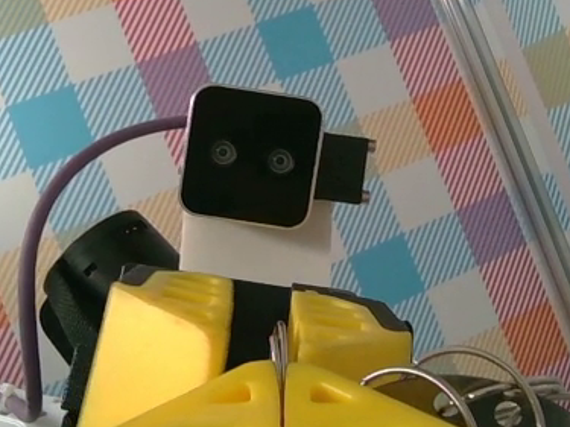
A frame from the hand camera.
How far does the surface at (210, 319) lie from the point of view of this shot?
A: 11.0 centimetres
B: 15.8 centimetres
A: 11.0 centimetres

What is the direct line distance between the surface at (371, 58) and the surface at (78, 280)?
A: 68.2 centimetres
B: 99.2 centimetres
A: 68.2 centimetres

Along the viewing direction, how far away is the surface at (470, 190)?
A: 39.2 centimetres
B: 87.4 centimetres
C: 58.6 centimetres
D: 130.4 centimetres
B: 87.4 centimetres

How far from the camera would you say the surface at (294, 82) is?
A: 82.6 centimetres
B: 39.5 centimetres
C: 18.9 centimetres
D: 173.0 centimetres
A: 82.6 centimetres

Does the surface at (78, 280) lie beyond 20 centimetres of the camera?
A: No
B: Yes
B: Yes

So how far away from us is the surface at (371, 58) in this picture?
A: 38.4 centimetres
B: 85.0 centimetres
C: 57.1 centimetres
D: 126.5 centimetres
B: 85.0 centimetres

